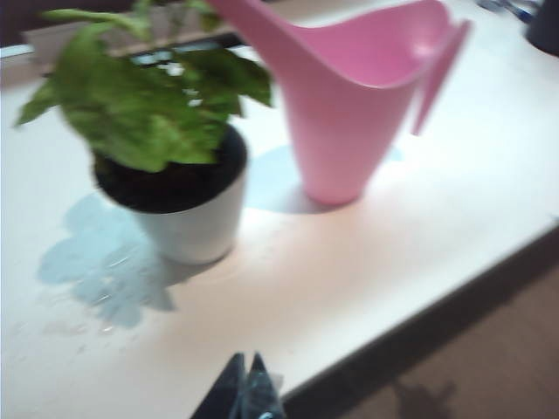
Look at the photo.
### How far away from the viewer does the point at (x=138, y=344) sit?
376 millimetres

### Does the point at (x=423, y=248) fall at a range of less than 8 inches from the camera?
No

